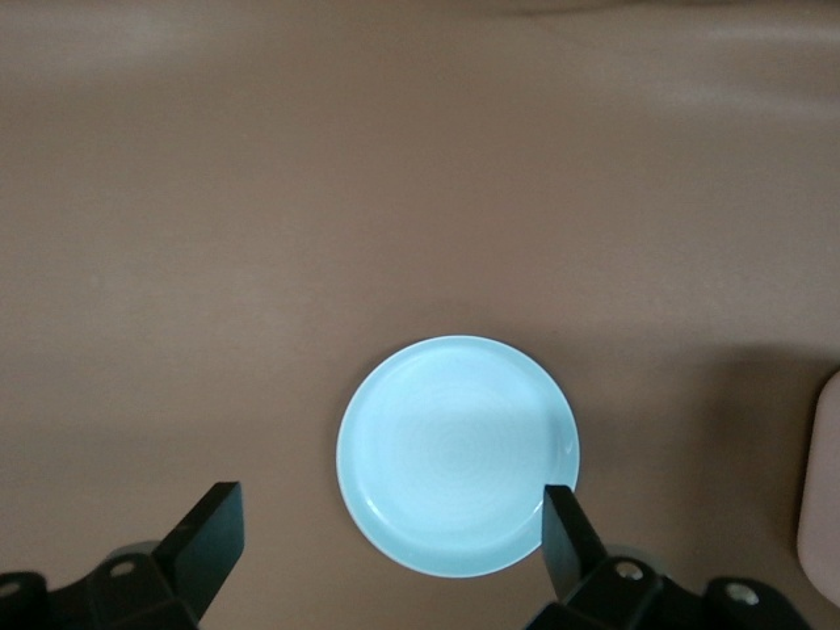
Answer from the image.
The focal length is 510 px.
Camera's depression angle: 88 degrees
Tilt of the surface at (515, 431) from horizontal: 3 degrees
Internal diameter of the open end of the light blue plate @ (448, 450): 0.177 meters
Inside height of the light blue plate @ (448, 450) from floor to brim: 0.014 meters
